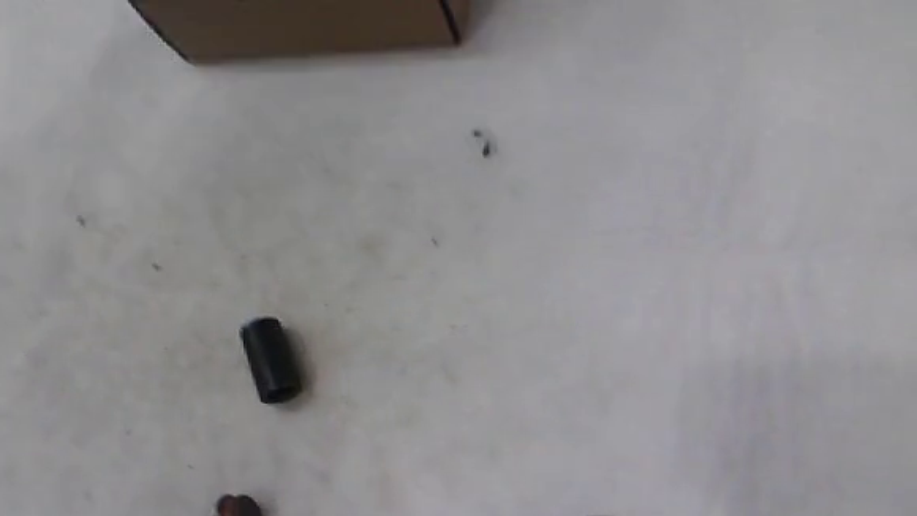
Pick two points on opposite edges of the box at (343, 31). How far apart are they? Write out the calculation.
Physical span ≈ 12.6 cm
Edge pixels: (157, 31), (462, 31)
Apparent span = 462 - 157 = 305 px
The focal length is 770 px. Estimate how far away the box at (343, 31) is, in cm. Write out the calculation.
Depth = focal length · physical span / apparent span = 770 · 12.6 / 305 = 31.8 cm
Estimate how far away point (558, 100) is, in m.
0.272
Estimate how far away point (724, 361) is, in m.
0.242
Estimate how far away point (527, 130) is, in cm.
27.3
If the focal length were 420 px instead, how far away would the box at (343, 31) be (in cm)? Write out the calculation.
Depth = focal length · physical span / apparent span = 420 · 12.6 / 305 = 17.4 cm
